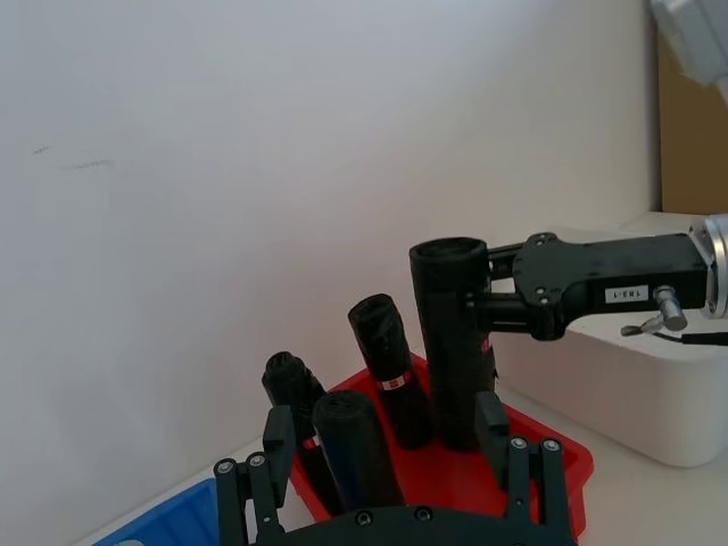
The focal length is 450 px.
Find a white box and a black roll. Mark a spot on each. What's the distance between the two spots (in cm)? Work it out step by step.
White box: at (653, 393), depth ≈ 32.7 cm
Black roll: at (375, 319), depth ≈ 39.4 cm
Offset in the image plane ≈ 20.9 cm
Depth offset = 39.4 − 32.7 = 6.7 cm
Straight-line distance = √(offset in the image plane² + depth offset²) = √(20.9² + 6.7²) = 21.9 cm
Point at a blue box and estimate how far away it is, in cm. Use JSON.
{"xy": [185, 520], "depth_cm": 38.3}
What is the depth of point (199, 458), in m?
0.51
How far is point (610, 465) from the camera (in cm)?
37.4
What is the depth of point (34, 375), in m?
0.42
